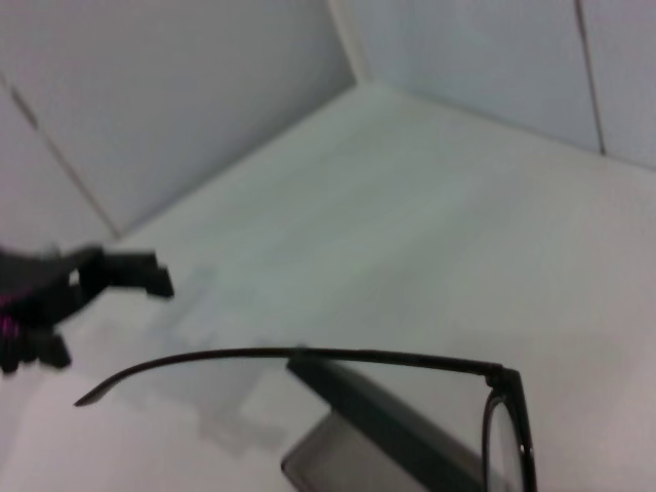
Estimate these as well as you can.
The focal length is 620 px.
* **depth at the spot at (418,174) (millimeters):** 635
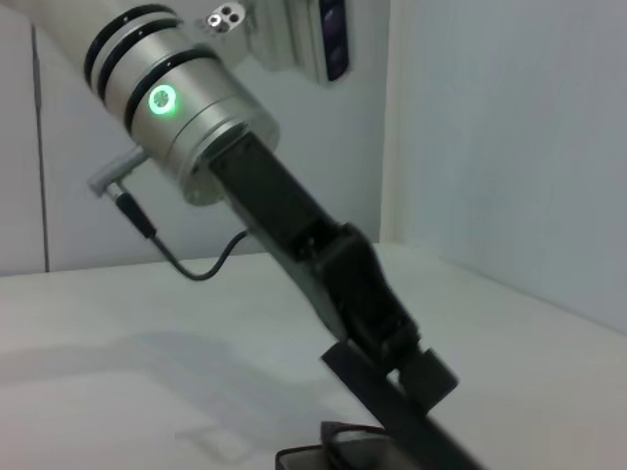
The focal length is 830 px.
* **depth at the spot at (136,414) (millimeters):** 516
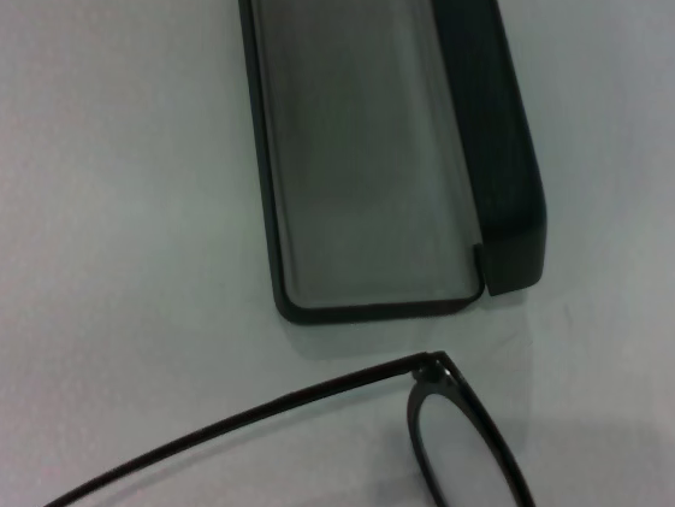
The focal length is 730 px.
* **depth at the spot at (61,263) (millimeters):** 233
